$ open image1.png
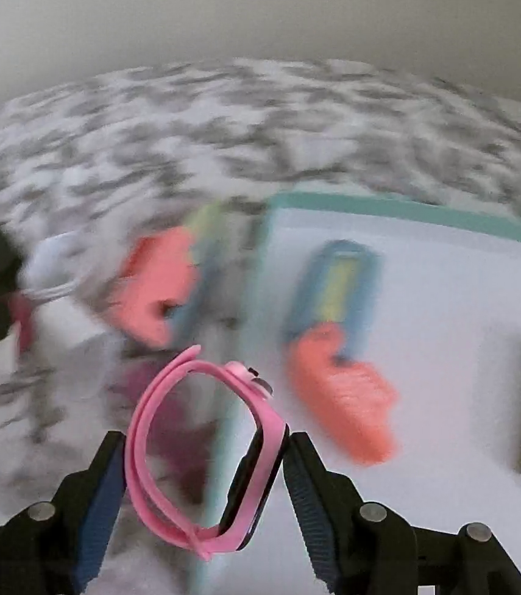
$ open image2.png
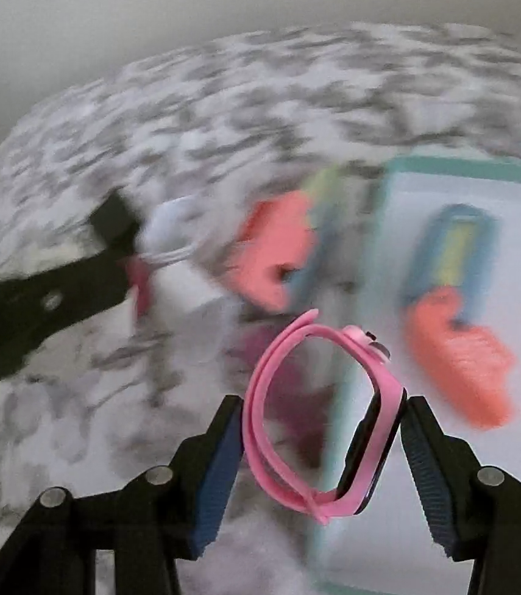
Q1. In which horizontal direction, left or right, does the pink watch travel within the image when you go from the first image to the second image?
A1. Right.

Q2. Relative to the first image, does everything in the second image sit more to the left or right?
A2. Right.

